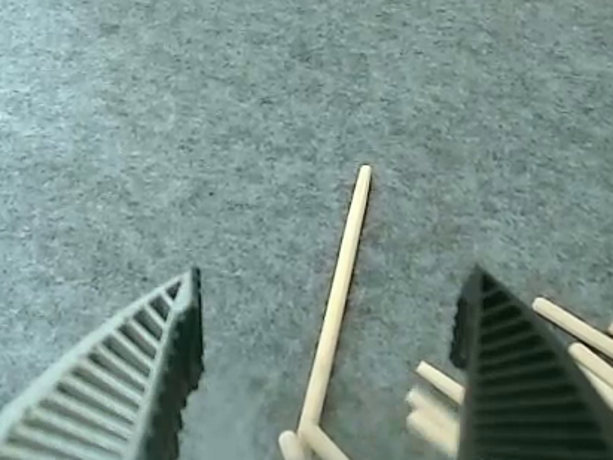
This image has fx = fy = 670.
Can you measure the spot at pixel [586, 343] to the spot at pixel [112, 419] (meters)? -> roughly 0.190 m
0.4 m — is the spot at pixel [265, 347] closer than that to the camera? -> yes
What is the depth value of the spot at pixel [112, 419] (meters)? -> roughly 0.092 m
